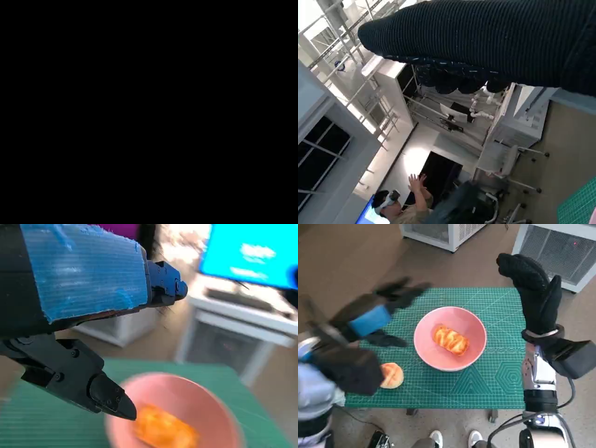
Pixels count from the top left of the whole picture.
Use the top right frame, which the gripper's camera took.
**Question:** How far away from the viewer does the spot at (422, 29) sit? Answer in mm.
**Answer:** 76 millimeters

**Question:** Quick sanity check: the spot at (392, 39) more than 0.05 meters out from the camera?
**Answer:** yes

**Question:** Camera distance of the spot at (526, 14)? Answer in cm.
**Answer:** 6.2 centimeters

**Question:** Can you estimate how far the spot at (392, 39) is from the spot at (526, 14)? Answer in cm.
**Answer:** 5.4 centimeters

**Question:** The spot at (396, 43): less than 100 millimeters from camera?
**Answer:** yes

